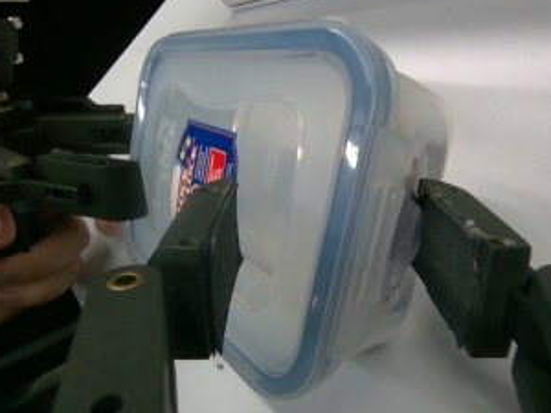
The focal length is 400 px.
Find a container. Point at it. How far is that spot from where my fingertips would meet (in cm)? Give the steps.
Where the fingertips would meet: pixel (335, 221), depth ≈ 11.2 cm
Container: pixel (281, 109), depth ≈ 9.7 cm
Forward = object depth - fingertip depth = 9.7 - 11.2 = -1.5 cm
Right of the fingertips ≈ -1.4 cm
Down from the fingertips ≈ -2.8 cm
Total distance = sqrt(forward^2 + right^2 + down^2) = sqrt((-1.5)^2 + (-1.4)^2 + (-2.8)^2) = 3.5 cm
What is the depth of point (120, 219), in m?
0.15
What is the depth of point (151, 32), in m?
0.49
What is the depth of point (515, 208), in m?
0.13
